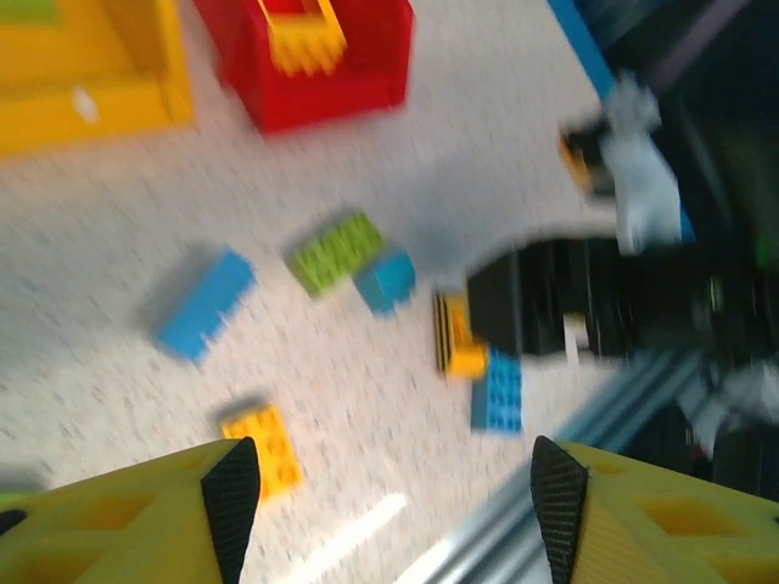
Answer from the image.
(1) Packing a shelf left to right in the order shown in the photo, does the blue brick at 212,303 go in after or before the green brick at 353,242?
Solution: Before.
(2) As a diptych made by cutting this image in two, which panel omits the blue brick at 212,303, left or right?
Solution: Right.
